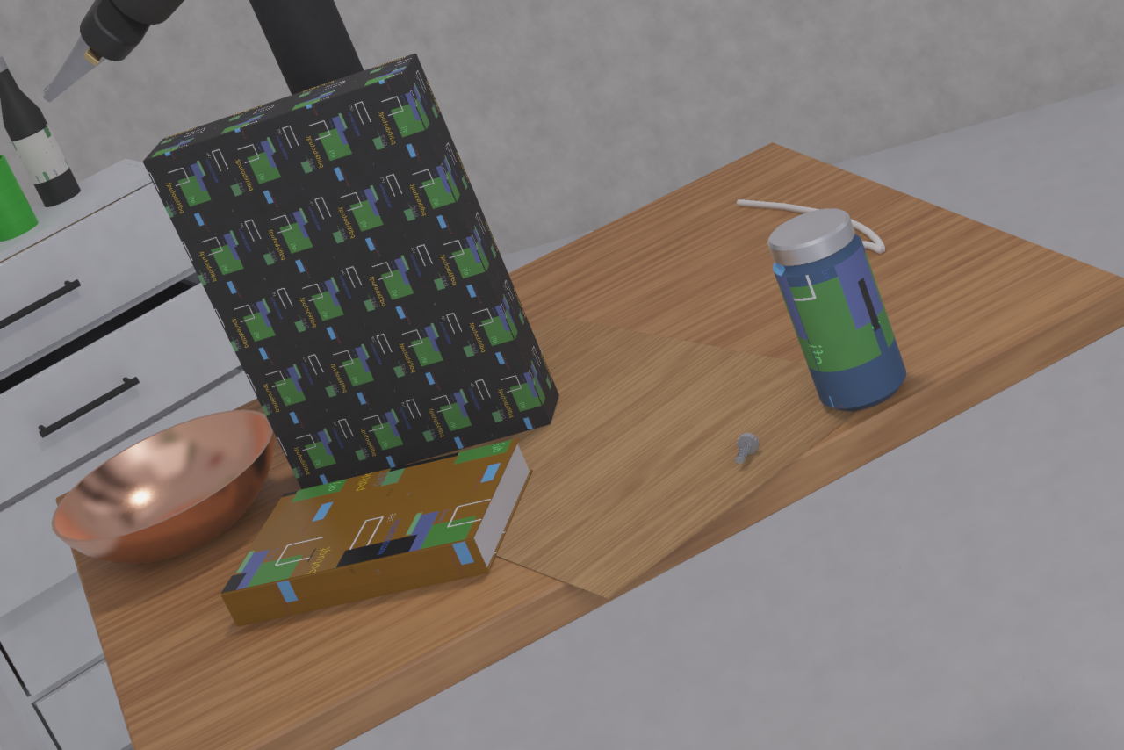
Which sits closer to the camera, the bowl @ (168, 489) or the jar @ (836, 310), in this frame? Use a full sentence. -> Of the two, the bowl @ (168, 489) and the jar @ (836, 310), the one nearest the camera is the jar.
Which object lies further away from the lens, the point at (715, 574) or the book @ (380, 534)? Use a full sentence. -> Checking the point at (715, 574) against the book @ (380, 534), the farther from the camera turns out to be the point at (715, 574).
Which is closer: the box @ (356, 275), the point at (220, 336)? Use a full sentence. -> For the box @ (356, 275) versus the point at (220, 336), closer to the camera is the box @ (356, 275).
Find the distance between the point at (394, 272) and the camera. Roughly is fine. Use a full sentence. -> Measured from the camera, the point at (394, 272) is 1.5m away.
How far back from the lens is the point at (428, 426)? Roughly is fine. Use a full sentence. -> In camera coordinates, the point at (428, 426) has a depth of 1.5m.
